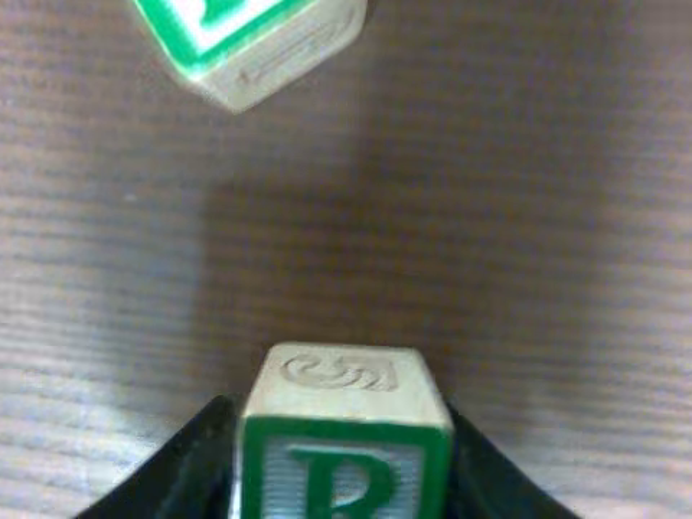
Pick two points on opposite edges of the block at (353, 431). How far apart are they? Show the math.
Actual size ≈ 3.0 cm
Edge pixels: (238, 431), (451, 431)
Size in pixels = 451 - 238 = 213 px
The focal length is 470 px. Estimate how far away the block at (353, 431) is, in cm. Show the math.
Distance = focal length · actual size / size in pixels = 470 · 3.0 / 213 = 6.6 cm
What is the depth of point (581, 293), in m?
0.093
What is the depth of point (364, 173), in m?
0.091
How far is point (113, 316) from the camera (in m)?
0.097
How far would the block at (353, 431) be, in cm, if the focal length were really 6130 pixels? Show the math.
Distance = focal length · actual size / size in pixels = 6130 · 3.0 / 213 = 86.3 cm
